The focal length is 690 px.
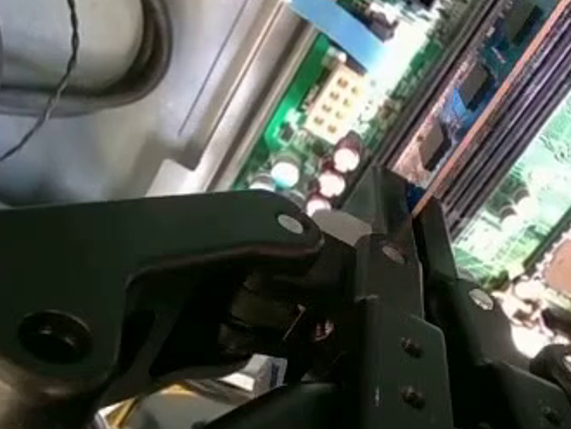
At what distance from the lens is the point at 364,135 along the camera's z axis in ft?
0.64

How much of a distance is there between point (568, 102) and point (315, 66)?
0.07 m

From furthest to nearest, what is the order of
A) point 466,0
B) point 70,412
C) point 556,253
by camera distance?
point 556,253 > point 466,0 > point 70,412

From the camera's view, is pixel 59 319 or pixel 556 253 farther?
pixel 556 253

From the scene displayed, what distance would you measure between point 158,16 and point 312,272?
11.3 cm

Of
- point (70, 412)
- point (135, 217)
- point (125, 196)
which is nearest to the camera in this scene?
point (70, 412)

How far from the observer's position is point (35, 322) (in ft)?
0.24

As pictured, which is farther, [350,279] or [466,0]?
[466,0]

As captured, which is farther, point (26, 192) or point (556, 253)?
point (26, 192)

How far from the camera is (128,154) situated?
0.743ft

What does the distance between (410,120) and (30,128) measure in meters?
0.12

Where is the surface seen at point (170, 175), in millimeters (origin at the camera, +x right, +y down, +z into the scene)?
(-35, -12, 217)

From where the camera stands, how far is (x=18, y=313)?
0.07m

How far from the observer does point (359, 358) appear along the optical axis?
0.286 feet

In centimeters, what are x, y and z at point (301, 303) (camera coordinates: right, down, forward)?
(0.3, 1.5, 11.1)

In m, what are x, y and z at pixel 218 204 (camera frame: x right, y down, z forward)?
(-0.010, -0.001, 0.109)

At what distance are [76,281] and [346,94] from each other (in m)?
0.12

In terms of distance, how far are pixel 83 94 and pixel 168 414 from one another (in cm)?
13.0

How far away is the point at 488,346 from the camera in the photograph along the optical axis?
107 millimetres

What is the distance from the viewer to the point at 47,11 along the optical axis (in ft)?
0.68

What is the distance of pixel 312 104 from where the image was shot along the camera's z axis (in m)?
0.19

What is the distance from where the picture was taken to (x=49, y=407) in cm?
6.7

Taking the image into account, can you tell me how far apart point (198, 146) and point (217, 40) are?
0.03 meters
